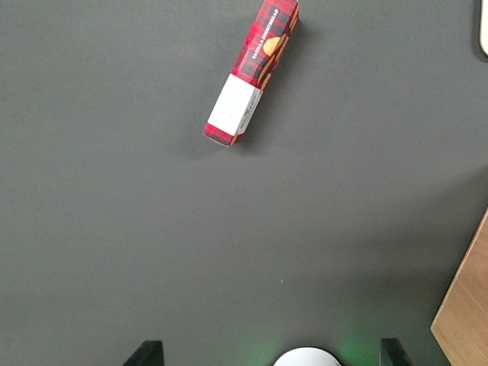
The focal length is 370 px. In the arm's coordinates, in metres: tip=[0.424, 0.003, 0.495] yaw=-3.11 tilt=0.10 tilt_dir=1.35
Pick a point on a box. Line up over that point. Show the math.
Box: at (276, 21)
Going straight down, the gripper lands at: (295, 178)
Gap right in the image ≈ -0.019 m
Gap up in the image ≈ 0.219 m
Image right, in the arm's axes = (cos(yaw), sin(yaw)) = (cos(-3.11), sin(-3.11)) = (-1.000, -0.032)
Image up, in the arm's axes = (-sin(yaw), cos(yaw)) = (0.032, -1.000)
Move = gap right × image right + gap up × image up = -0.019 × (-1.000, -0.032) + 0.219 × (0.032, -1.000) = (0.026, -0.218) m
Target = tip + move = (0.424, 0.003) + (0.026, -0.218) = (0.450, -0.215) m
Distance to move = √(0.026² + (-0.218)²) = 0.220 m
Lined up before moving (within 0.02 m)? 0.220 ≥ 0.02, so no
